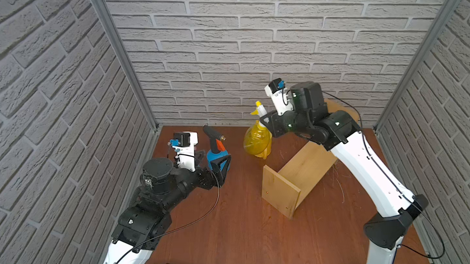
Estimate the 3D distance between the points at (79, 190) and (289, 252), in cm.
72.1
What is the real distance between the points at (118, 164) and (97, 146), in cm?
15.2
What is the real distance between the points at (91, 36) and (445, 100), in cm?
123.9
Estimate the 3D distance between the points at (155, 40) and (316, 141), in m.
0.775
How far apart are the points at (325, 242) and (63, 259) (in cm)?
83.7
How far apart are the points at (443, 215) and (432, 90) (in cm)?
46.8
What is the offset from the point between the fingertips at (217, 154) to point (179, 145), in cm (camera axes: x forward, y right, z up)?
-11.8, -6.8, 2.2
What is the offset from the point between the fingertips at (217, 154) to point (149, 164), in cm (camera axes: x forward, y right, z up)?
-18.1, -10.6, -1.5
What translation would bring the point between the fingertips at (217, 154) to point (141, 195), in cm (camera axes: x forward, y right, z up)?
-17.7, -12.4, -7.7
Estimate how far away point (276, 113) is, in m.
0.625
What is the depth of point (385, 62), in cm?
99.1
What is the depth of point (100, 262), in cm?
85.5
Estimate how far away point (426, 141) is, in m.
0.924
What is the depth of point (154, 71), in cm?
102.8
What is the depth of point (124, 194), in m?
1.009
